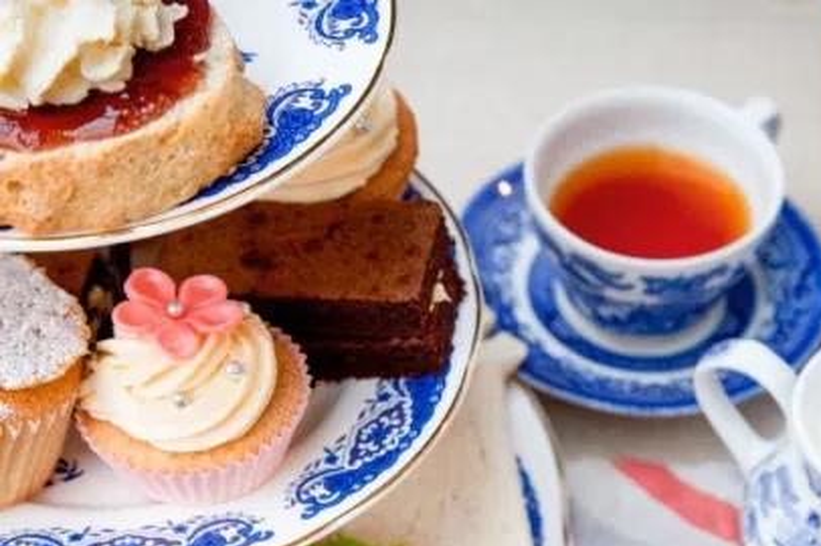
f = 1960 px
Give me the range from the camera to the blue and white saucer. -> 28.4 inches.
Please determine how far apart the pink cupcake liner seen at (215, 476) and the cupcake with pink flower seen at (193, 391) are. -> 1.1 inches.
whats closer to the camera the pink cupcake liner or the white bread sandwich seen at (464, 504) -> The pink cupcake liner.
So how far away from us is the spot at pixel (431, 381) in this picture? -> 24.0 inches.
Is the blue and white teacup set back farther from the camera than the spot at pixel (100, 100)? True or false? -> True.
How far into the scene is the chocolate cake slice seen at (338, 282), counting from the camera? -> 23.6 inches.
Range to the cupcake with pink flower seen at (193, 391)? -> 22.2 inches.
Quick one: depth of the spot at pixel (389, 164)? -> 25.6 inches.
